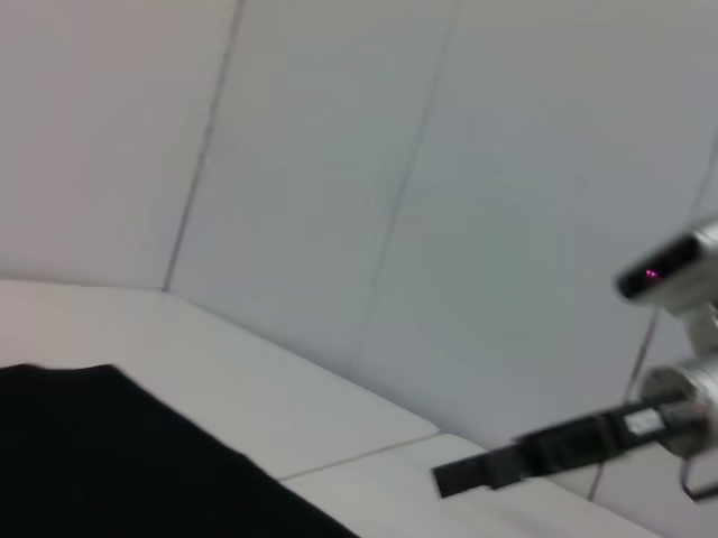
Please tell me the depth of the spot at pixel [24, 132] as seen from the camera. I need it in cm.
96.7

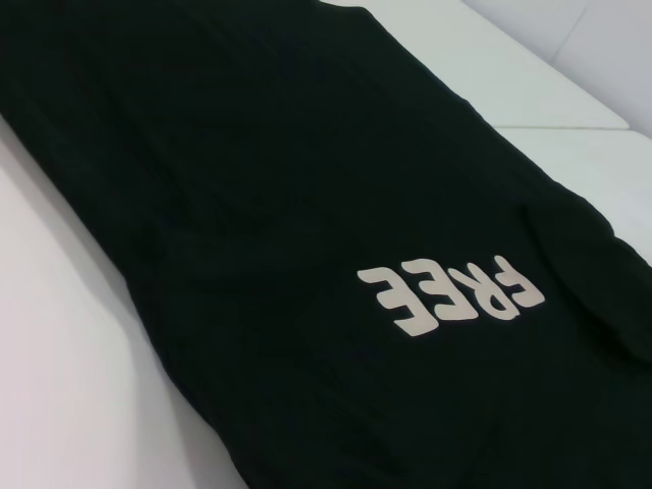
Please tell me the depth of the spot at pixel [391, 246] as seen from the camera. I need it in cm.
41.8

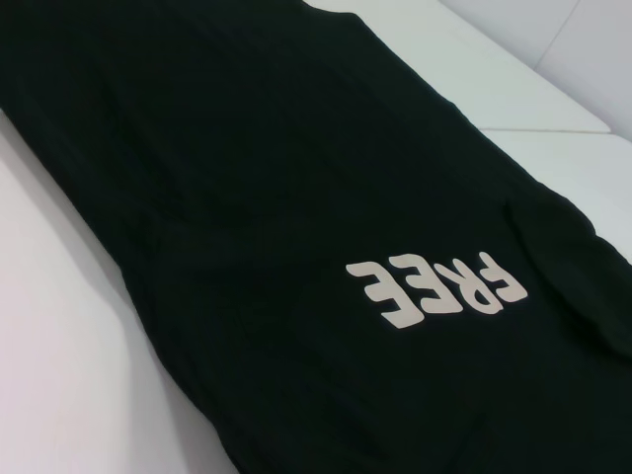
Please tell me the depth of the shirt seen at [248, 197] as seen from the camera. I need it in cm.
39.2

